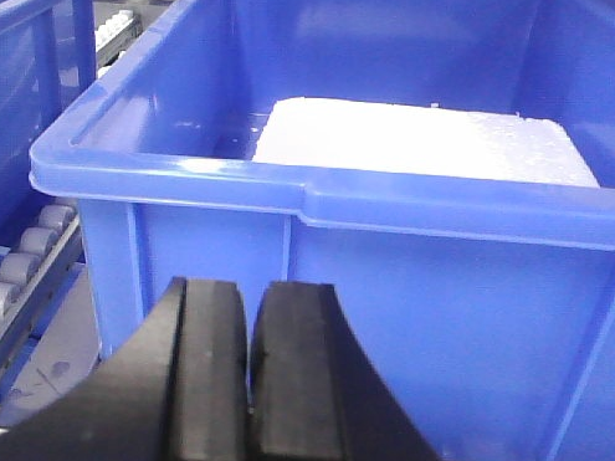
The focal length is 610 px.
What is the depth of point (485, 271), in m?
0.259
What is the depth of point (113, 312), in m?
0.302
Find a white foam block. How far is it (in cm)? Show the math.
Location: (326, 133)
Edge pixels: (264, 128), (578, 151)
Apparent span = √((578 - 264)² + (151 - 128)²) = 315 px
Real span ≈ 24.1 cm
Depth = focal length · real span / apparent span = 610 · 24.1 / 315 = 46.7 cm
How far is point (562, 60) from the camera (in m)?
0.547
